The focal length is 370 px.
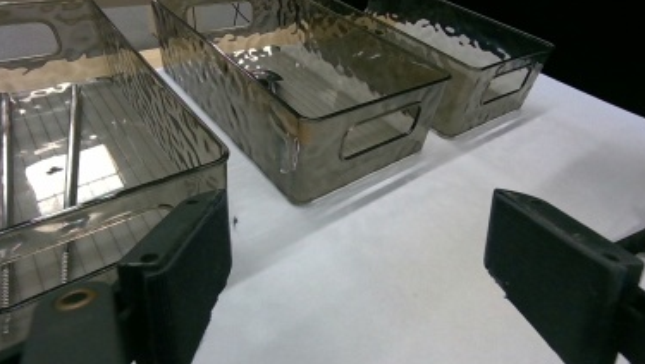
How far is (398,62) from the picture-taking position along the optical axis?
34.1cm

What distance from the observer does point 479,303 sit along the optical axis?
0.763 ft

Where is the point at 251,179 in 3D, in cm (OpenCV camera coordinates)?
(-5.5, -0.2, 29.5)

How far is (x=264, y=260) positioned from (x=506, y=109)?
33.4 cm

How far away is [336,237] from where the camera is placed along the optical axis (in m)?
0.259

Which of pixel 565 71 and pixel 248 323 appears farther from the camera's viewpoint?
pixel 565 71

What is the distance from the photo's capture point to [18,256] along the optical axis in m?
0.152

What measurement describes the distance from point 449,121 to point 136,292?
34.7 centimetres

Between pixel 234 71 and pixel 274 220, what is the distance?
114 mm

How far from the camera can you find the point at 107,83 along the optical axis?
14.54 inches

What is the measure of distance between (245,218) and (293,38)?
286 millimetres

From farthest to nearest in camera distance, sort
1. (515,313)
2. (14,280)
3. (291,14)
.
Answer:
1. (291,14)
2. (515,313)
3. (14,280)

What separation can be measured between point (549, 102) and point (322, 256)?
0.396 meters

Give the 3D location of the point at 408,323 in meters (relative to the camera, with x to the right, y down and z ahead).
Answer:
(0.050, 0.083, 0.216)

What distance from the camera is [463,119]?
0.362m

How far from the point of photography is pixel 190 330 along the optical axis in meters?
0.075

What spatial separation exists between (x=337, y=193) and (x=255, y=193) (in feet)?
0.209

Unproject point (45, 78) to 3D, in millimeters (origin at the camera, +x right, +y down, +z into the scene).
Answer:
(-257, -97, 348)

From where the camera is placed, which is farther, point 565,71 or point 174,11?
point 565,71

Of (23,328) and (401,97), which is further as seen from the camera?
(401,97)

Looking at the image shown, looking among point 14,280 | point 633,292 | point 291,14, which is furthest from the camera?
point 291,14

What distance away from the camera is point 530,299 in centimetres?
7.8

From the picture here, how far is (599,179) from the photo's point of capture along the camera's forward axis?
354 millimetres
